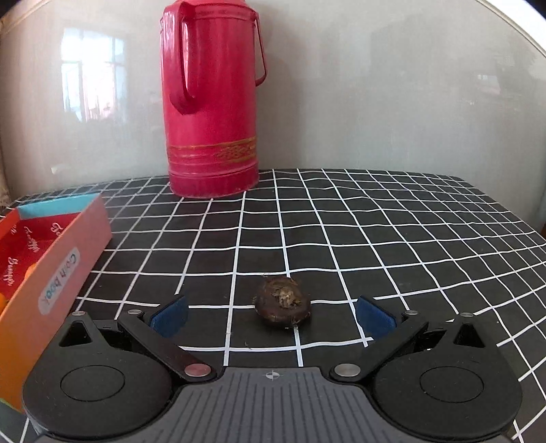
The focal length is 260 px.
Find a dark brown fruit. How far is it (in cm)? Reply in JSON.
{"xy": [279, 302], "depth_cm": 15.9}
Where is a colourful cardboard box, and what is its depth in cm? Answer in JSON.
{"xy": [65, 263], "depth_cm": 16.2}
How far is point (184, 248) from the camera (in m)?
0.25
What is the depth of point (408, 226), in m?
0.28
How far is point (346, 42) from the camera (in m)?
0.36
